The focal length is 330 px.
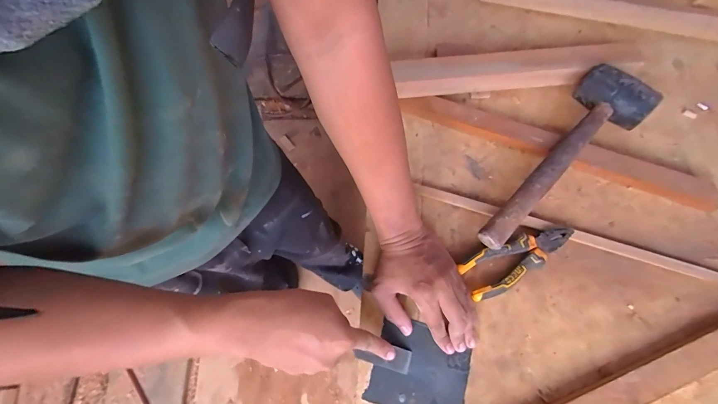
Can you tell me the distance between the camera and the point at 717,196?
1.444 ft

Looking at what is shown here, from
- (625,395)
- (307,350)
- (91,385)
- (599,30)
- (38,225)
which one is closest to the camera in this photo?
(38,225)

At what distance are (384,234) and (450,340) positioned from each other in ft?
0.483

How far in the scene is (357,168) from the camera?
0.355 m

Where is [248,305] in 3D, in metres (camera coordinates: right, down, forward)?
(-0.100, 0.094, 0.302)

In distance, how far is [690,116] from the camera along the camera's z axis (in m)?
0.503

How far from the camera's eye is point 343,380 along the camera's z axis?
115.5 centimetres

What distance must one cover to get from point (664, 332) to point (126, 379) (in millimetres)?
1490

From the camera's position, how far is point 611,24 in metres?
0.556

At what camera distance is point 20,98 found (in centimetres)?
14.8

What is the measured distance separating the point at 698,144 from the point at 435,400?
520 millimetres

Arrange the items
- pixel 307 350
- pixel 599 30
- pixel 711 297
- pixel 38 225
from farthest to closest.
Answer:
1. pixel 599 30
2. pixel 711 297
3. pixel 307 350
4. pixel 38 225

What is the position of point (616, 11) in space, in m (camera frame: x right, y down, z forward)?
(0.441, -0.326, 0.569)

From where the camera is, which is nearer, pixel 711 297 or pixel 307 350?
pixel 307 350

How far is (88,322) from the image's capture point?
0.851 ft

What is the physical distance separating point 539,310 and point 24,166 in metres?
0.489

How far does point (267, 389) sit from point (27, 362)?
1.066 meters

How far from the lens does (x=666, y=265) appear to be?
0.422m

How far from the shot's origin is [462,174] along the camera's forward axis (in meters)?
0.487

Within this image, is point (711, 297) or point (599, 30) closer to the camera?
point (711, 297)

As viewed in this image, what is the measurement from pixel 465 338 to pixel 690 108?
50.7 centimetres

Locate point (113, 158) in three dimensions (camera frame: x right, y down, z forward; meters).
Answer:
(-0.157, -0.028, 0.213)

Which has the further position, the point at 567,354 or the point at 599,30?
the point at 599,30
